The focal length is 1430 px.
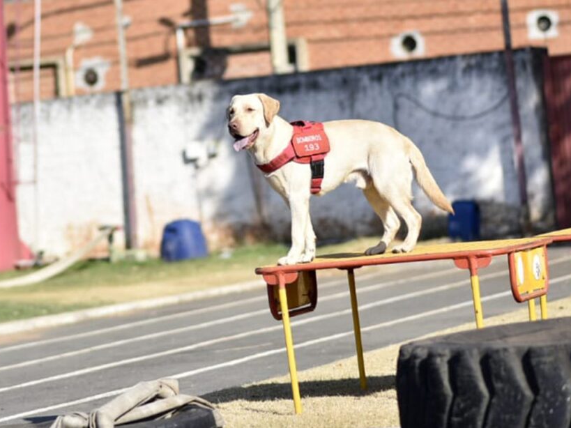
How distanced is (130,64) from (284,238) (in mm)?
11692

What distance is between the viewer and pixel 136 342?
16578 millimetres

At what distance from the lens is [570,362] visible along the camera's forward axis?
6397 millimetres

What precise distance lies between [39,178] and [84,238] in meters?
1.68

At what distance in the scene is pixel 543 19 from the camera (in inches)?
1414

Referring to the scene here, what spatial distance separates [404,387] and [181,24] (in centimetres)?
3194

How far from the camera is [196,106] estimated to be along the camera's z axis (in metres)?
30.3

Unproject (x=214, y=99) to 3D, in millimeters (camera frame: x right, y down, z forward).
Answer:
(-1500, -2419, 30164)

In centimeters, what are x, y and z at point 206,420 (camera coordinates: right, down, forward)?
(-43, 113, 781)

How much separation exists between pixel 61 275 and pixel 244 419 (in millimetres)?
18768

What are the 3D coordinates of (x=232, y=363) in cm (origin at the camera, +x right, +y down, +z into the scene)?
(-51, 143, 1366)

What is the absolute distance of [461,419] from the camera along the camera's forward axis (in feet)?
21.6

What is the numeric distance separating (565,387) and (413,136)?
2227 cm

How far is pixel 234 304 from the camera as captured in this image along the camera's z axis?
20724 mm

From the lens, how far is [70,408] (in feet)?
37.0

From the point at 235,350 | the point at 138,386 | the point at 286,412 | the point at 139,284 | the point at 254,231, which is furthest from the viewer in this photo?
the point at 254,231

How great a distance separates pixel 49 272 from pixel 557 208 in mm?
9875

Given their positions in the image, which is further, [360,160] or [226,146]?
[226,146]

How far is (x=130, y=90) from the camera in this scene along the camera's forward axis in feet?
101

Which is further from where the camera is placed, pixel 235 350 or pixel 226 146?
pixel 226 146

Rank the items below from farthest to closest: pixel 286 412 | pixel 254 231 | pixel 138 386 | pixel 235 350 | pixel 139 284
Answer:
pixel 254 231, pixel 139 284, pixel 235 350, pixel 286 412, pixel 138 386

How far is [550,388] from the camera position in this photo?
6.36 m

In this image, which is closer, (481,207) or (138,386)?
(138,386)
